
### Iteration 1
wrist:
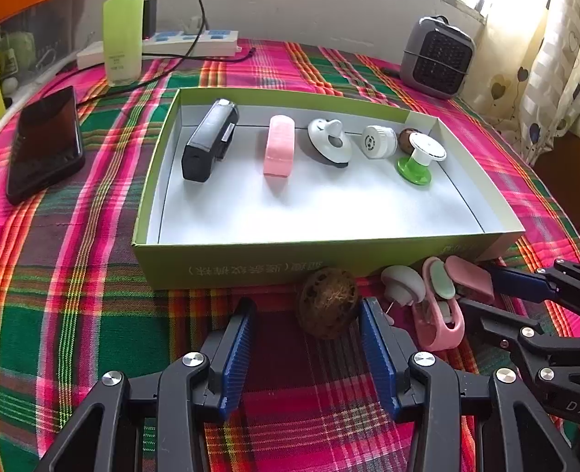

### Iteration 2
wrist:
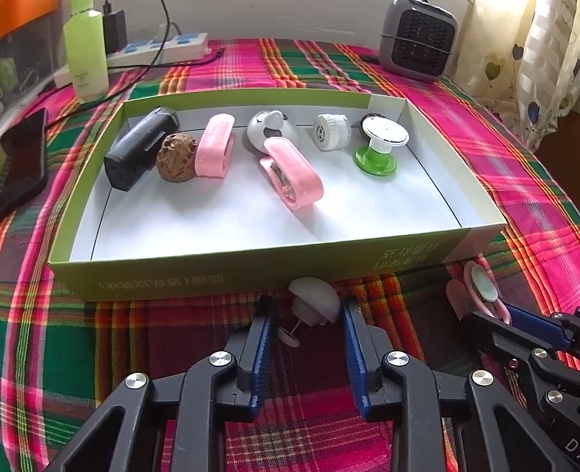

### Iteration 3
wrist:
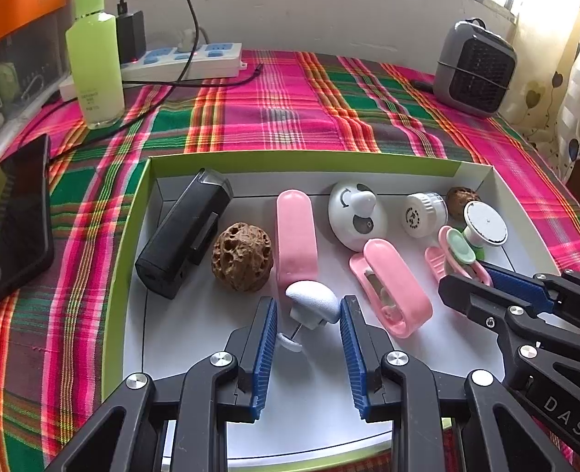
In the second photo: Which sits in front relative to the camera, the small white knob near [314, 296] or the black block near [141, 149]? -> Going with the small white knob.
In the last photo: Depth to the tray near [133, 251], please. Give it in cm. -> About 11.6 cm from the camera.
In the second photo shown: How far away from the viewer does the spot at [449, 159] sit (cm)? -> The spot at [449, 159] sits about 17.8 cm away.
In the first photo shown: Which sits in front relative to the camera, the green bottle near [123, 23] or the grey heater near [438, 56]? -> The green bottle is closer to the camera.
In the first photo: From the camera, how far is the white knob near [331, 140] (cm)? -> The depth is 19.9 cm.
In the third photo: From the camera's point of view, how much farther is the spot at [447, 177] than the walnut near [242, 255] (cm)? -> Roughly 6.2 cm.
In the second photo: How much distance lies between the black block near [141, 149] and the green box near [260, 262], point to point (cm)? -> That's roughly 11.5 cm.
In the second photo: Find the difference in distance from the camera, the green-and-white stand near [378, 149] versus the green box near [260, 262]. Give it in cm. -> Estimated 7.3 cm.
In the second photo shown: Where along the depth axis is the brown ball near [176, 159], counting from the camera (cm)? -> It's 15.5 cm away.
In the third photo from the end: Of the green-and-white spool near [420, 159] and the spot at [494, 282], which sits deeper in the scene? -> I'd go with the green-and-white spool near [420, 159].
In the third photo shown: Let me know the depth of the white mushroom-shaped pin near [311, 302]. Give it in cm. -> It's roughly 11.1 cm from the lens.
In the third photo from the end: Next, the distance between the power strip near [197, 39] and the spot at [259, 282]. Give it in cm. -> Straight line: 36.4 cm.
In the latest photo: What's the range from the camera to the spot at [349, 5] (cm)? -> Depth: 37.9 cm.
